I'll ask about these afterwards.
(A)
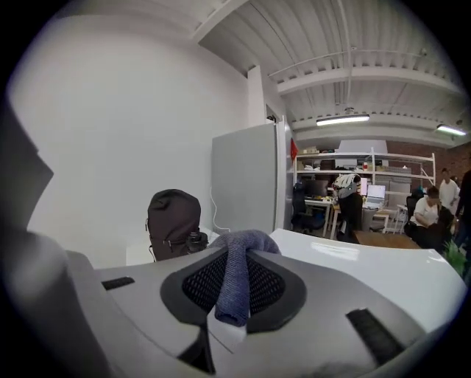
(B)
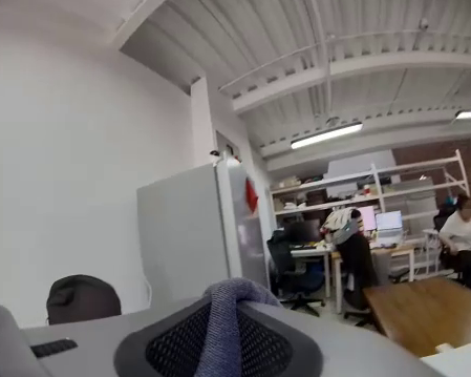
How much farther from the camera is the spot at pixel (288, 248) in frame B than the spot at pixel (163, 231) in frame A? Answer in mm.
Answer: 1759 millimetres
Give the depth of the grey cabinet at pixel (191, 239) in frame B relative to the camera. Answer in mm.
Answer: 611 millimetres
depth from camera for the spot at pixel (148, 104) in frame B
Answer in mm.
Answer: 1128 millimetres
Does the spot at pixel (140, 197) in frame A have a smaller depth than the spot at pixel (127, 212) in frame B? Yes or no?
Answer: yes
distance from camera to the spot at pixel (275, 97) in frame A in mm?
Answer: 1457 millimetres
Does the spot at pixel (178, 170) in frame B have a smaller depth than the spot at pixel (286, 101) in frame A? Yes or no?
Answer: yes
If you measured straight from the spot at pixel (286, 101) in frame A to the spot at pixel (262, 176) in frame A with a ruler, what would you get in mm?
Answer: 2430 millimetres
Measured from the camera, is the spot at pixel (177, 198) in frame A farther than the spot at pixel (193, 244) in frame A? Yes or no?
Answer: yes
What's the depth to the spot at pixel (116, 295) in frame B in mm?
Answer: 370 millimetres
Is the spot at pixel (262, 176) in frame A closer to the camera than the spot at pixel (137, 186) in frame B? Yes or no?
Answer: yes
